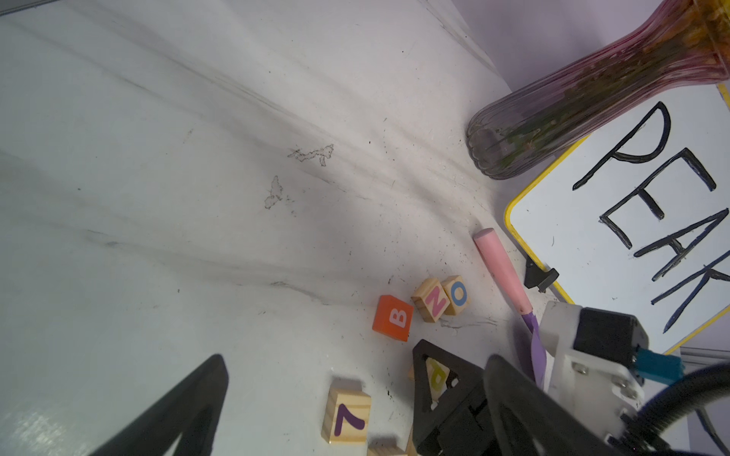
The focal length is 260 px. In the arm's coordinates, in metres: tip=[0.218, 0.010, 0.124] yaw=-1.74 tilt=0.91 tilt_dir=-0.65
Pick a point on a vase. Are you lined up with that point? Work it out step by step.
Vase: pixel (515, 143)
Going straight down, the gripper lands at: (281, 341)
Error right in the picture: about 0.263 m
Error up in the picture: about 0.211 m
Picture right, in the arm's axes = (cos(yaw), sin(yaw)) = (cos(-1.74), sin(-1.74)) = (-0.168, -0.986)
Picture up, in the arm's axes = (-sin(yaw), cos(yaw)) = (0.986, -0.168)
Move = error right * picture right + error up * picture up = 0.263 * (-0.168, -0.986) + 0.211 * (0.986, -0.168) = (0.164, -0.295) m
Goal = tip + move = (0.218, 0.010) + (0.164, -0.295) = (0.382, -0.285) m
Distance to move = sqrt(0.164^2 + (-0.295)^2) = 0.338 m
Lined up (within 0.02 m)? 0.338 >= 0.02, so no
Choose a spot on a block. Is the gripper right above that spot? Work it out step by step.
Block: pixel (394, 314)
Going straight down, the gripper lands at: (281, 341)
Error right in the picture: about 0.092 m
Error up in the picture: about 0.017 m
Picture right, in the arm's axes = (cos(yaw), sin(yaw)) = (cos(-1.74), sin(-1.74)) = (-0.168, -0.986)
Picture up, in the arm's axes = (-sin(yaw), cos(yaw)) = (0.986, -0.168)
Move = error right * picture right + error up * picture up = 0.092 * (-0.168, -0.986) + 0.017 * (0.986, -0.168) = (0.001, -0.094) m
Goal = tip + move = (0.218, 0.010) + (0.001, -0.094) = (0.219, -0.084) m
Distance to move = sqrt(0.001^2 + (-0.094)^2) = 0.094 m
Lined up (within 0.02 m)? 0.094 >= 0.02, so no
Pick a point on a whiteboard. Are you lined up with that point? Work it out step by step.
Whiteboard: pixel (594, 230)
Going straight down, the gripper lands at: (281, 341)
Error right in the picture: about 0.382 m
Error up in the picture: about 0.115 m
Picture right, in the arm's axes = (cos(yaw), sin(yaw)) = (cos(-1.74), sin(-1.74)) = (-0.168, -0.986)
Picture up, in the arm's axes = (-sin(yaw), cos(yaw)) = (0.986, -0.168)
Move = error right * picture right + error up * picture up = 0.382 * (-0.168, -0.986) + 0.115 * (0.986, -0.168) = (0.049, -0.396) m
Goal = tip + move = (0.218, 0.010) + (0.049, -0.396) = (0.267, -0.386) m
Distance to move = sqrt(0.049^2 + (-0.396)^2) = 0.399 m
Lined up (within 0.02 m)? 0.399 >= 0.02, so no
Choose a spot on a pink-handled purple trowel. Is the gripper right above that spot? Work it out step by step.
Pink-handled purple trowel: pixel (495, 257)
Going straight down, the gripper lands at: (281, 341)
Error right in the picture: about 0.243 m
Error up in the picture: about 0.077 m
Picture right, in the arm's axes = (cos(yaw), sin(yaw)) = (cos(-1.74), sin(-1.74)) = (-0.168, -0.986)
Picture up, in the arm's axes = (-sin(yaw), cos(yaw)) = (0.986, -0.168)
Move = error right * picture right + error up * picture up = 0.243 * (-0.168, -0.986) + 0.077 * (0.986, -0.168) = (0.035, -0.253) m
Goal = tip + move = (0.218, 0.010) + (0.035, -0.253) = (0.253, -0.243) m
Distance to move = sqrt(0.035^2 + (-0.253)^2) = 0.255 m
Lined up (within 0.02 m)? 0.255 >= 0.02, so no
